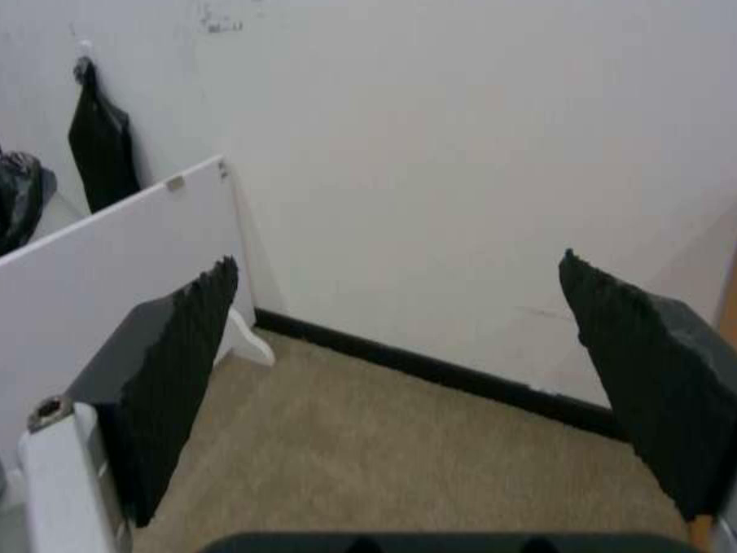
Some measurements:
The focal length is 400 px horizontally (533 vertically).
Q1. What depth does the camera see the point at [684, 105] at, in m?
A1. Maybe 0.626 m.

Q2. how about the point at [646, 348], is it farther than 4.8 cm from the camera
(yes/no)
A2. Yes

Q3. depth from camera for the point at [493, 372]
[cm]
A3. 96.1 cm.

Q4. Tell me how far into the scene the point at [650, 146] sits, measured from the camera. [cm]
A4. 66.4 cm from the camera.

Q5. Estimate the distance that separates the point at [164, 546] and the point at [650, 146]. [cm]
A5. 103.2 cm

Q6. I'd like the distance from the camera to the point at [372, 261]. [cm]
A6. Approximately 100.0 cm.

